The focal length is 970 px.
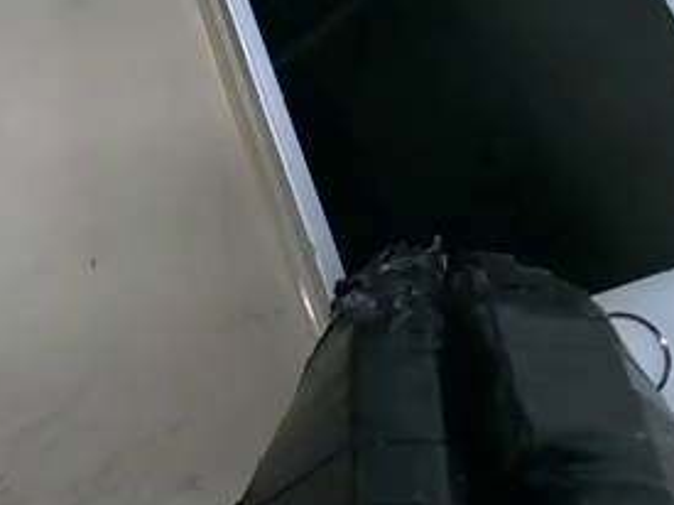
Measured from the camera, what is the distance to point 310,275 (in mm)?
115

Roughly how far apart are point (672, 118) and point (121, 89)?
69 mm

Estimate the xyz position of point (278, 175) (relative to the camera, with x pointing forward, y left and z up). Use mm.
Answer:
(118, 7, 9)

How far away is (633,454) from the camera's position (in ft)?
0.21

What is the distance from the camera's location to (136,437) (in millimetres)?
110

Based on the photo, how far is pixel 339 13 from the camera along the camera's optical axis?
0.12 meters

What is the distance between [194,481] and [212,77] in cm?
5.0

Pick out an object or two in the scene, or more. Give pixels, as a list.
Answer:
- home button [640,346]

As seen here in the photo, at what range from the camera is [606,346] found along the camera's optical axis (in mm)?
75

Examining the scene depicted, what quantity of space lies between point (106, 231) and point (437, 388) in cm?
6.1

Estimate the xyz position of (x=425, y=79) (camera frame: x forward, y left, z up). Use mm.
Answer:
(119, -11, 21)

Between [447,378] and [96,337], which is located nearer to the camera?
[447,378]

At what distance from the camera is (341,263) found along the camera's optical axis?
112 millimetres

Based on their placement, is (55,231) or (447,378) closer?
(447,378)

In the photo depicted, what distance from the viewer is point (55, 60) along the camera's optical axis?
0.12m

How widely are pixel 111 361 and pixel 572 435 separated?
0.06 m

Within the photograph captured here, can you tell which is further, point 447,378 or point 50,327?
point 50,327

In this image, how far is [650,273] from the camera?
0.11 meters
